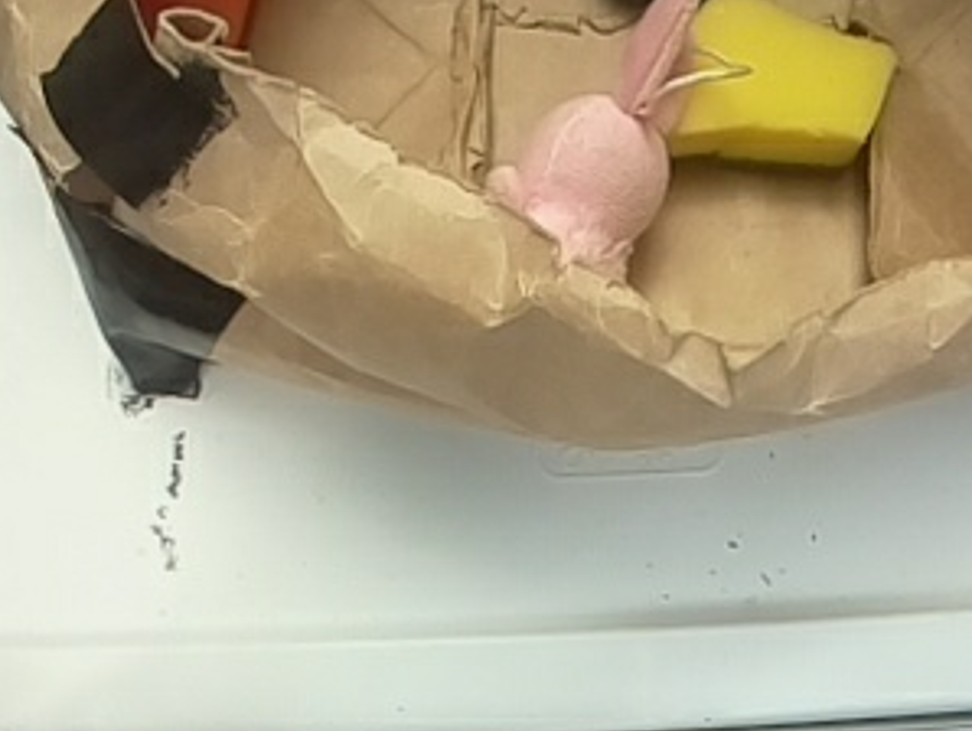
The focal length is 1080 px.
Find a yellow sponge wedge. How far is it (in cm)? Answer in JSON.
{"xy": [810, 99], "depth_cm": 26.5}
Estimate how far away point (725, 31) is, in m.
0.27
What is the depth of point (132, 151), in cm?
17.4
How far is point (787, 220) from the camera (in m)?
0.29
